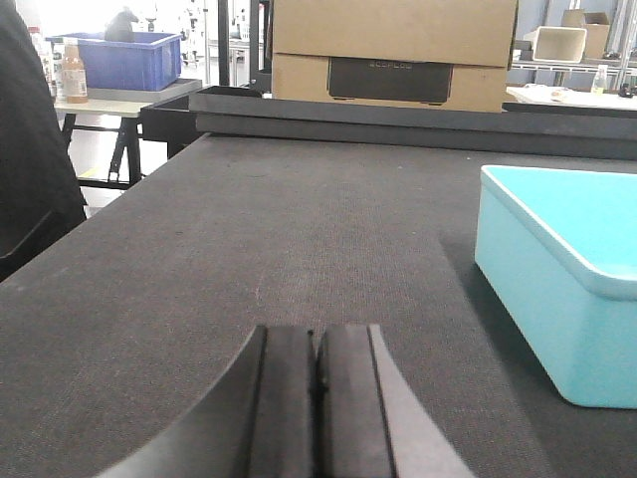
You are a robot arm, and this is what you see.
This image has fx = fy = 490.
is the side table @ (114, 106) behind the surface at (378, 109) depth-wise yes
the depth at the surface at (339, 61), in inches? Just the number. 37.2
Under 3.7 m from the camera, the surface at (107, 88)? yes
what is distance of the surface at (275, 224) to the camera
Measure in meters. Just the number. 0.580
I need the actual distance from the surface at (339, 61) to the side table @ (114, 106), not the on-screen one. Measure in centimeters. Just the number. 77.2
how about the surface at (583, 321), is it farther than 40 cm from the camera no
